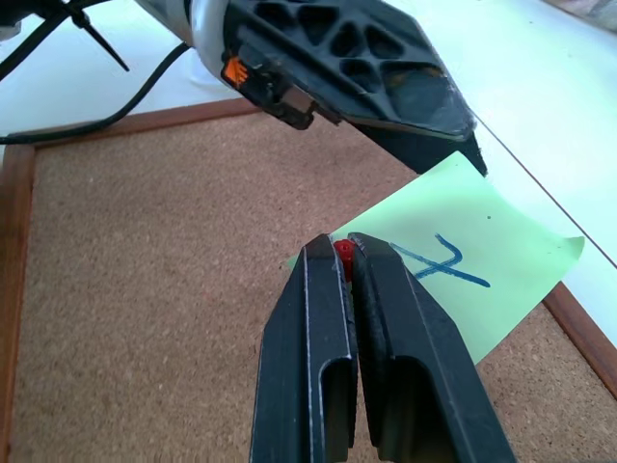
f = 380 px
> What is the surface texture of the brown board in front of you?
Speckled, grainy cork
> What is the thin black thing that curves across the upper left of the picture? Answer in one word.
Cable
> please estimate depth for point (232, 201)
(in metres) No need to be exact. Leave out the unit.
0.23
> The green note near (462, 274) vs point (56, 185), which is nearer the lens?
green note near (462, 274)
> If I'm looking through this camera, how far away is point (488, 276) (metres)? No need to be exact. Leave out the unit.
0.10
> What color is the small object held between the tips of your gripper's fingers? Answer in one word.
Red
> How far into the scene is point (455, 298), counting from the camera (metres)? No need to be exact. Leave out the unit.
0.10
